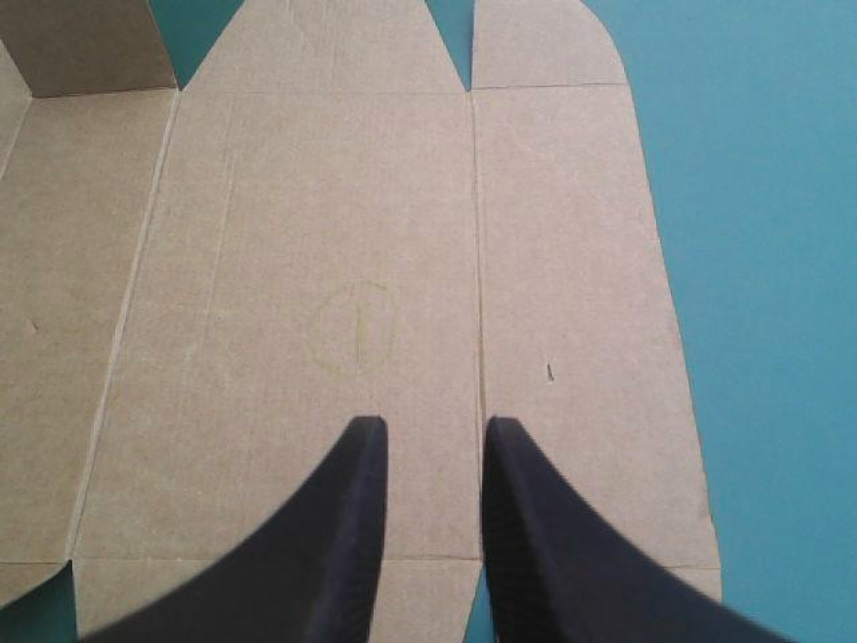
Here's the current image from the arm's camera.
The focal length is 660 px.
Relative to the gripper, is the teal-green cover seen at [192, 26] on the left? Yes.
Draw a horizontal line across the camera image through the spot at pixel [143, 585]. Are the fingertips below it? No.
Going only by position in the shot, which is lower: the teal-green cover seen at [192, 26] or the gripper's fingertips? The gripper's fingertips.
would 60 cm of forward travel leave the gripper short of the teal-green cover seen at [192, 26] No.
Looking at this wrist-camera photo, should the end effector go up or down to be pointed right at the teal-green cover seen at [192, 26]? Up.
